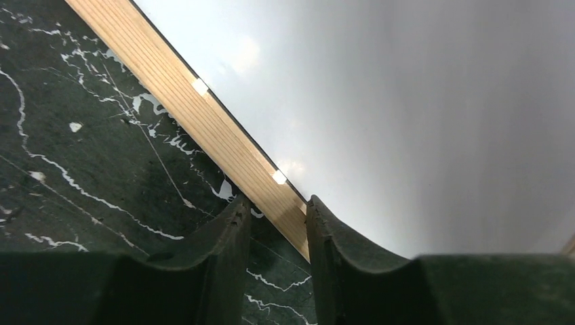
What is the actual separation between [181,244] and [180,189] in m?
0.07

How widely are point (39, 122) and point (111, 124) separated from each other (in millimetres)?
28

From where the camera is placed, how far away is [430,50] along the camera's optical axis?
0.18m

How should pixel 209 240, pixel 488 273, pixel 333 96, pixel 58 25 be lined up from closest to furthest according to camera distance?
pixel 488 273 < pixel 209 240 < pixel 58 25 < pixel 333 96

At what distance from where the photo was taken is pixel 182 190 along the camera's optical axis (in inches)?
5.77

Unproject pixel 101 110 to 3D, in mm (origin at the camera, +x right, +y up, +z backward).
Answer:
(-82, 25, -132)

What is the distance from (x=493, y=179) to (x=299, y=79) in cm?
15.9

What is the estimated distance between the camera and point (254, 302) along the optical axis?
16.5 centimetres

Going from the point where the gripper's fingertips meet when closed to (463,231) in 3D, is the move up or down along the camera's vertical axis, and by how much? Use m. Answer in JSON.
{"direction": "down", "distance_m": 0.028}

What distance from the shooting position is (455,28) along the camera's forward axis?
181mm

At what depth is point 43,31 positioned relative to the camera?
12.2 centimetres

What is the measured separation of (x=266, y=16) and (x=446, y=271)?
0.14 metres

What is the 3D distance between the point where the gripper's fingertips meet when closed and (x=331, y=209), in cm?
3.7

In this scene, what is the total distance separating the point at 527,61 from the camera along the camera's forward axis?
0.20m

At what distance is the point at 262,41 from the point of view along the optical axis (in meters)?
0.15

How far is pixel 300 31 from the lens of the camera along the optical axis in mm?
151

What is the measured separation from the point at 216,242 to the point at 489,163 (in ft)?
0.66

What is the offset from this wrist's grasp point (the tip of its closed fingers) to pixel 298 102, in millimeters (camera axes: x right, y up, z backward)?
(11, 51, -6)

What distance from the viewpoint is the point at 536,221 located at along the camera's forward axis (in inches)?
8.72

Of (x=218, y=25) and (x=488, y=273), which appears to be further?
(x=218, y=25)

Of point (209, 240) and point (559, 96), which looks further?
point (559, 96)

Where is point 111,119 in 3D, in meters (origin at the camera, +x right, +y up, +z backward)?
(-0.078, 0.021, -0.134)

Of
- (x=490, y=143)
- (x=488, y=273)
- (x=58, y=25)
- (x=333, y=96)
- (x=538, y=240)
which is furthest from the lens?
(x=538, y=240)

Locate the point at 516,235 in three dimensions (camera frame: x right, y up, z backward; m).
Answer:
(0.175, -0.053, -0.217)

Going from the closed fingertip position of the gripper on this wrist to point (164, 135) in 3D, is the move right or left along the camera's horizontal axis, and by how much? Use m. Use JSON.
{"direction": "left", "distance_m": 0.054}

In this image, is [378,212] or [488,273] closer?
[488,273]

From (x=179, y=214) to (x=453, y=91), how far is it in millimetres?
181
